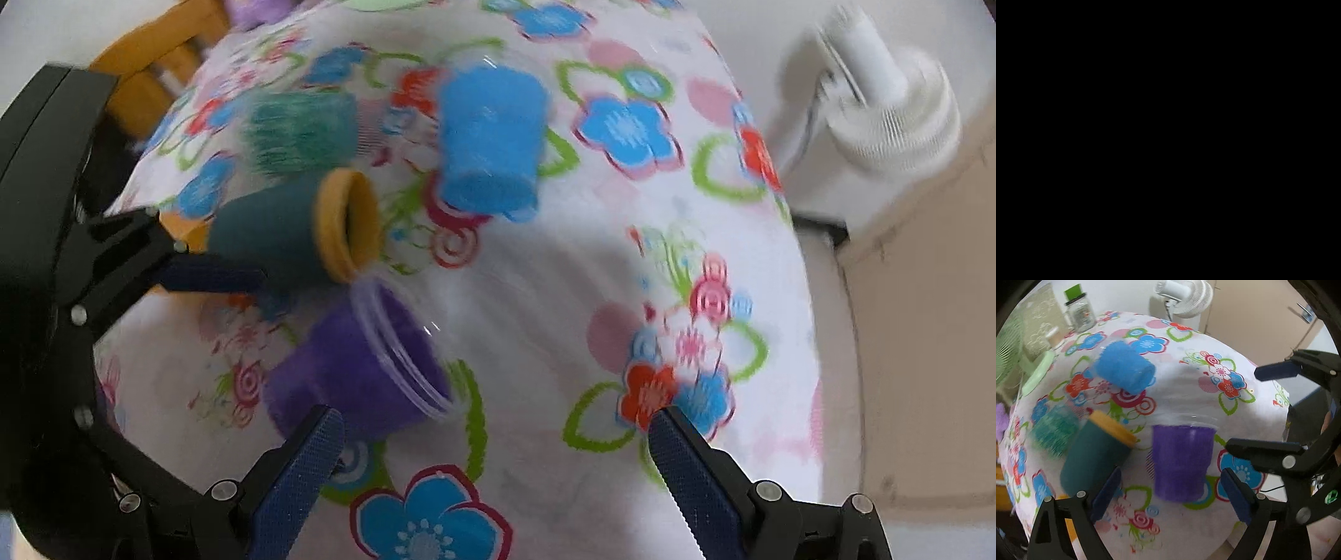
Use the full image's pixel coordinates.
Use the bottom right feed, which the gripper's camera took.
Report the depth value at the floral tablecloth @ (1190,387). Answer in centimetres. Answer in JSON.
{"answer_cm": 19.9}
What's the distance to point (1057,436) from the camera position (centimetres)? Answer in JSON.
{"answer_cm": 12.8}
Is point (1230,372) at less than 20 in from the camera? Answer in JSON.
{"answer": true}
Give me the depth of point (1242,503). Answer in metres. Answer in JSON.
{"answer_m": 0.068}
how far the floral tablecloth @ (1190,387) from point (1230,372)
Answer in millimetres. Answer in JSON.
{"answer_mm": 90}
